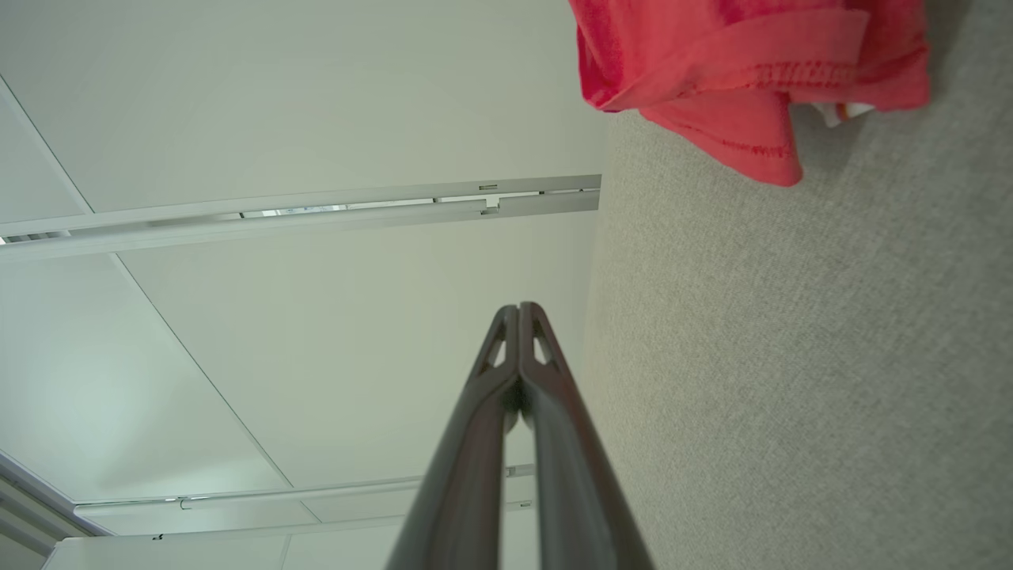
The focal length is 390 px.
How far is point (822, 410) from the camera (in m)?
0.151
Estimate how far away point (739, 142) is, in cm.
13.8
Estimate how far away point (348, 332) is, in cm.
91.7
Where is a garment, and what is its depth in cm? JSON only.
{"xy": [736, 64], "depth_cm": 10.3}
